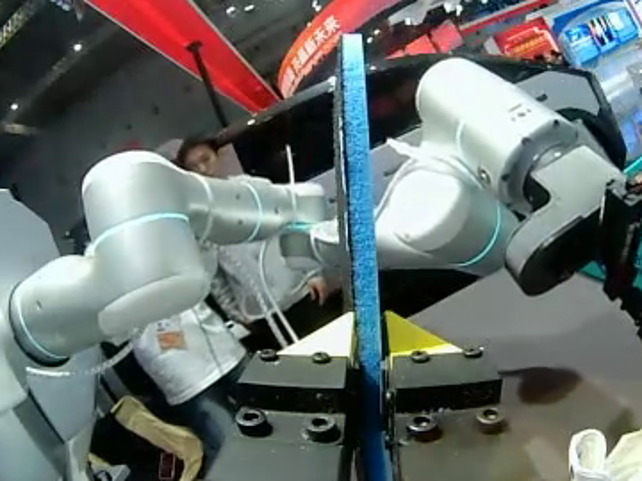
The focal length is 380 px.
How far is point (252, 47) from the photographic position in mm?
6450

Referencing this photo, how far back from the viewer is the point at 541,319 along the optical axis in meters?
0.638

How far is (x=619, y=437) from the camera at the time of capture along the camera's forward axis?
0.299 metres

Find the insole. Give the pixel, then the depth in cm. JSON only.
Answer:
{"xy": [368, 358], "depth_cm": 10.1}

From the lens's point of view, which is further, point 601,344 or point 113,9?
point 113,9

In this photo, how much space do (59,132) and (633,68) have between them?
10.222 m

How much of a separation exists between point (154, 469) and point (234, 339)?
1036 millimetres

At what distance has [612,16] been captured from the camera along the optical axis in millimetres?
4566

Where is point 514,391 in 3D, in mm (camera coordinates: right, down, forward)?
(294, 253, 513)

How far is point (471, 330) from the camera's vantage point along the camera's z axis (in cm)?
76.8

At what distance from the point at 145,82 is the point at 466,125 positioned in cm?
701.1

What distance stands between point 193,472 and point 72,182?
6089mm

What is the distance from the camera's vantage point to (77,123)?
18.741 ft

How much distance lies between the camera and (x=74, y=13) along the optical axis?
4031mm

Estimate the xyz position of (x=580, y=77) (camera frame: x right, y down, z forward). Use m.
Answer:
(2.106, -1.273, 2.339)

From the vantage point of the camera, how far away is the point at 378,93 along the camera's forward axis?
2.561 meters

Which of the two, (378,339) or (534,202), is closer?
(378,339)

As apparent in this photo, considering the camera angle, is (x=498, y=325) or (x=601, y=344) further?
(x=498, y=325)
